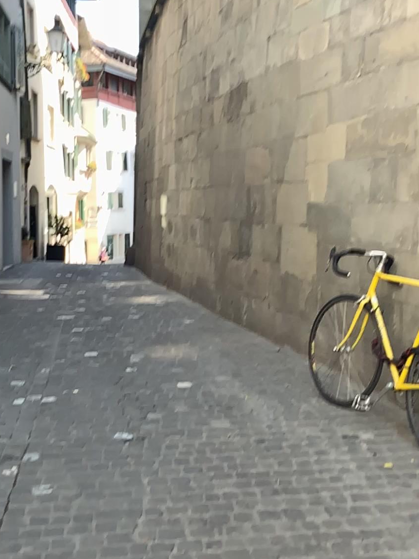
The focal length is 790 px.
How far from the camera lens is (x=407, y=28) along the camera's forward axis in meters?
4.74

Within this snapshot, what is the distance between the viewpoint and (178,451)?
408 cm

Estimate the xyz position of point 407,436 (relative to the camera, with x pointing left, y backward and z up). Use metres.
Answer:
(-1.03, -4.22, -0.82)

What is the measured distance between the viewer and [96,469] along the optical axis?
3826 mm

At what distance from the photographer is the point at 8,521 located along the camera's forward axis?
3224mm

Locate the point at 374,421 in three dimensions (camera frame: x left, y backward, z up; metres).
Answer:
(-0.91, -4.47, -0.79)

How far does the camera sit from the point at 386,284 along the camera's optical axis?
4732 millimetres

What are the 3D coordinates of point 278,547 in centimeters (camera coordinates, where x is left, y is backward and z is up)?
(-25, -298, -99)

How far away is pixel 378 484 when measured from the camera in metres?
3.59

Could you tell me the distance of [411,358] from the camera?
430cm

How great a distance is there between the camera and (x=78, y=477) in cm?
373

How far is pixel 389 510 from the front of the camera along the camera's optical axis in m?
3.32
